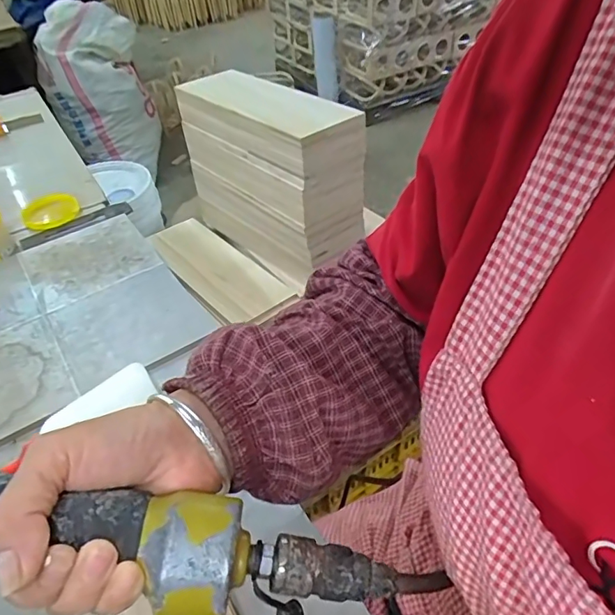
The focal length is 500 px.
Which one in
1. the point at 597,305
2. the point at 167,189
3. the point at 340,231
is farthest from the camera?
the point at 167,189

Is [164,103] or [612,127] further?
[164,103]

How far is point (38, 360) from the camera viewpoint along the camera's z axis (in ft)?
1.711

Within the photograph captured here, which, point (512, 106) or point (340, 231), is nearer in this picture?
point (512, 106)

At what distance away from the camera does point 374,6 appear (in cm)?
216.9

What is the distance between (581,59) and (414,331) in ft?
0.572

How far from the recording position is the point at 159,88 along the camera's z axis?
2592 millimetres

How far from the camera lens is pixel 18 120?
3.292 feet

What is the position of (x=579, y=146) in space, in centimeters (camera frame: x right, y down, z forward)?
(10.0, -5.9, 18.6)

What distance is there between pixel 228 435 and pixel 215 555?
2.35 inches

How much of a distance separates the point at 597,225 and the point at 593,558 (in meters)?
0.113

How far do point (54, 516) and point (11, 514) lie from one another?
0.064ft

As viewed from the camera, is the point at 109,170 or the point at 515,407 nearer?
the point at 515,407

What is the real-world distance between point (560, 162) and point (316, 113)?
0.437 meters

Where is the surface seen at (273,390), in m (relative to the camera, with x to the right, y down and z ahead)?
(-0.018, 0.044, 0.267)

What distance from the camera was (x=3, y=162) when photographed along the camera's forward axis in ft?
3.188

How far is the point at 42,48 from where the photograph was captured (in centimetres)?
181.3

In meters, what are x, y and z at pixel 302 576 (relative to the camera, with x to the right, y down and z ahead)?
(-0.002, 0.120, 0.224)

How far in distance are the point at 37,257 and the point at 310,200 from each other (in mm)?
366

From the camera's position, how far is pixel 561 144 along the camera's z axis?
0.188 metres

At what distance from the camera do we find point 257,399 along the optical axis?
0.266 metres

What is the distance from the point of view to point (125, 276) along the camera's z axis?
61.2 cm

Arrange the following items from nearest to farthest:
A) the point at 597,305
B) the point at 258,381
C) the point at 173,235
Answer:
1. the point at 597,305
2. the point at 258,381
3. the point at 173,235
